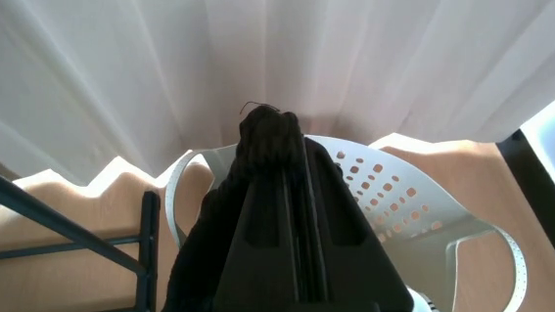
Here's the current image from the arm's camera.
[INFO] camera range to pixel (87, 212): 0.800 meters
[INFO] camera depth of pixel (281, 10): 0.497 meters
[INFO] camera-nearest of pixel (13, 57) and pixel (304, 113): pixel (13, 57)
